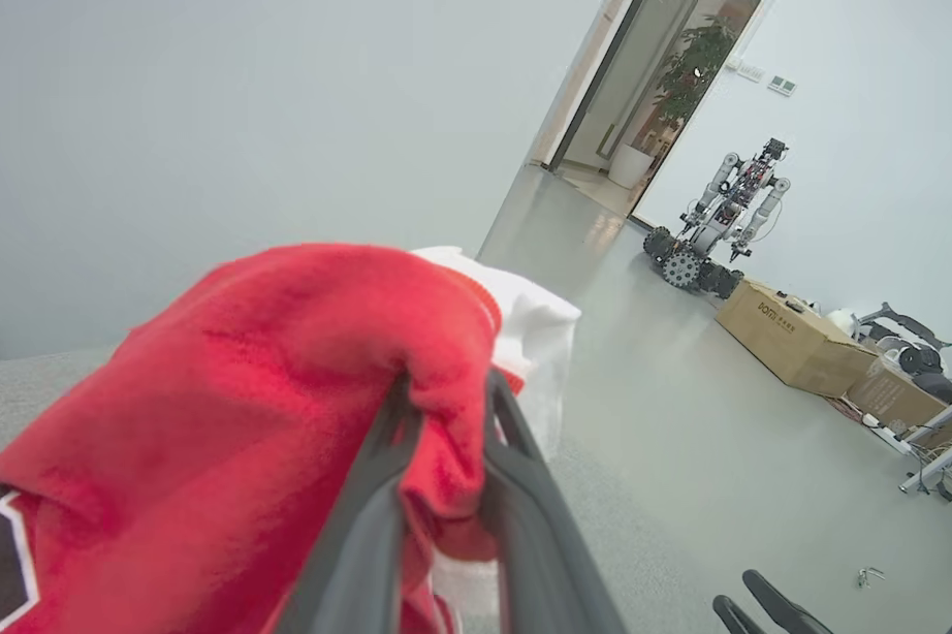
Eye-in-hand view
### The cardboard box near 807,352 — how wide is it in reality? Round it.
30 centimeters wide.

